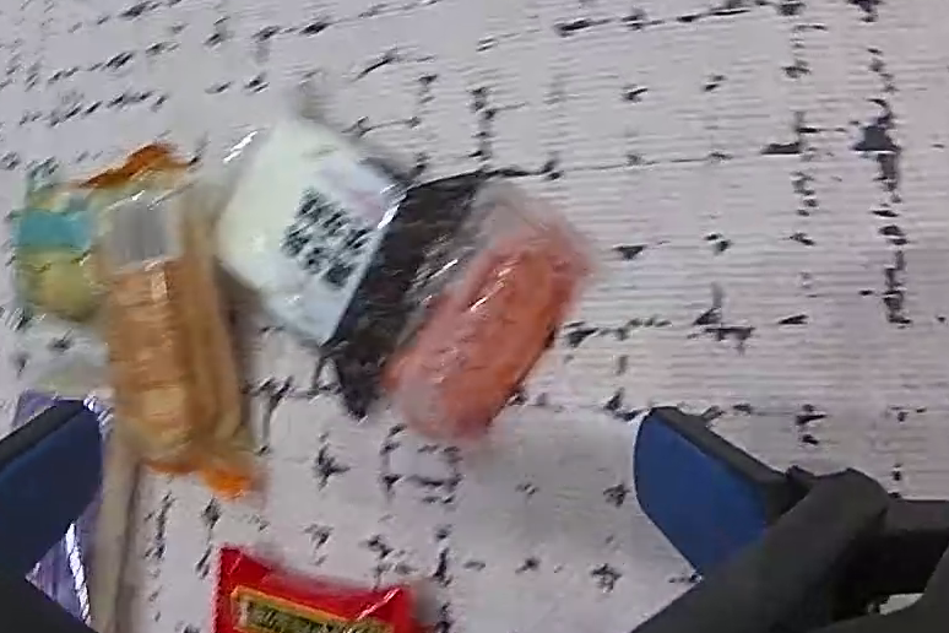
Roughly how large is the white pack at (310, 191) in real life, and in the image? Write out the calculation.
Actual span ≈ 5.1 cm
Opposite edges: (257, 299), (340, 132)
Apparent span = sqrt((340 - 257)^2 + (299 - 132)^2) = 186 px
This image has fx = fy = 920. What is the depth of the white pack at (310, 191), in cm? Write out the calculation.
Depth = focal length * actual span / apparent span = 920 * 5.1 / 186 = 25.2 cm
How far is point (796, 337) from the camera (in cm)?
18.8
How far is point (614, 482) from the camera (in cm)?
20.0
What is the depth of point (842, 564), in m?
0.07
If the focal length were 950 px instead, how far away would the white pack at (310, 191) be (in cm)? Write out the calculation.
Depth = focal length * actual span / apparent span = 950 * 5.1 / 186 = 26.0 cm
